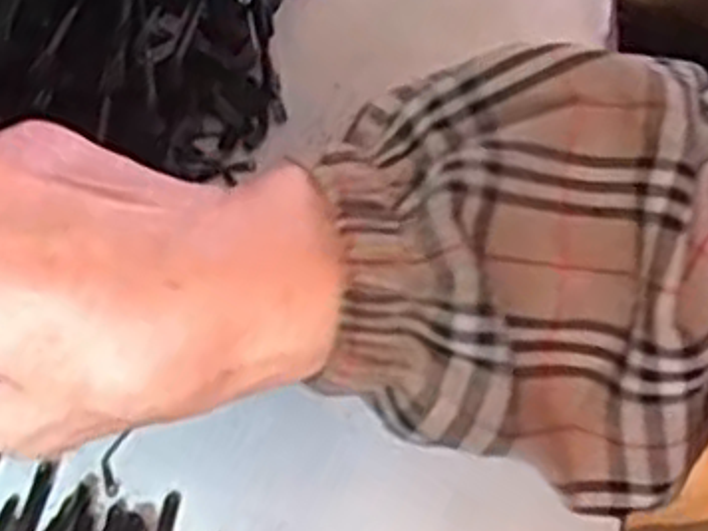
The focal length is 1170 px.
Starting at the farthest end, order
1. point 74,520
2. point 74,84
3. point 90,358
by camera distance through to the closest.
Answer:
point 74,84, point 74,520, point 90,358

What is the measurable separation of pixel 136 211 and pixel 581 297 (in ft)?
0.364

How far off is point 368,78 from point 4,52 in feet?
0.415

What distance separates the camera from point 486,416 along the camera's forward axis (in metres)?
0.276

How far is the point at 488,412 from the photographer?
0.903ft

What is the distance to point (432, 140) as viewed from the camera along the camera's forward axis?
0.965 ft

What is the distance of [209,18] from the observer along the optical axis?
0.389 metres

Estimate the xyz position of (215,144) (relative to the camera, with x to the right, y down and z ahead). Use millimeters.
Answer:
(-47, -41, 393)

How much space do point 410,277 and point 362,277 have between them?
0.45 inches

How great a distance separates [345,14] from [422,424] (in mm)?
195

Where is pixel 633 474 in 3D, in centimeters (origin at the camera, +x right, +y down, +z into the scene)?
(7.0, 5.2, 30.0)

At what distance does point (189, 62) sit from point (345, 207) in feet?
0.405

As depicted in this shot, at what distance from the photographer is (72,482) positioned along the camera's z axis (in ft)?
1.098

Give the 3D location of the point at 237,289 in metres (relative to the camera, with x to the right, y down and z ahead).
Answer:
(-0.027, 0.005, 0.271)

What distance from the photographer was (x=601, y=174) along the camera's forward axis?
0.962 ft

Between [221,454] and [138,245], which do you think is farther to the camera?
[221,454]

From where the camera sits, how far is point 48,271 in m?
0.264

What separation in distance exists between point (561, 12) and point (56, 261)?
240mm

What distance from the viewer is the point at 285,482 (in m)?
0.341

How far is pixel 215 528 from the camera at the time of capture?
1.088ft

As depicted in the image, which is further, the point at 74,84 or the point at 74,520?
the point at 74,84

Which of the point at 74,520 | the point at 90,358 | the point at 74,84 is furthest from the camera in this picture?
the point at 74,84
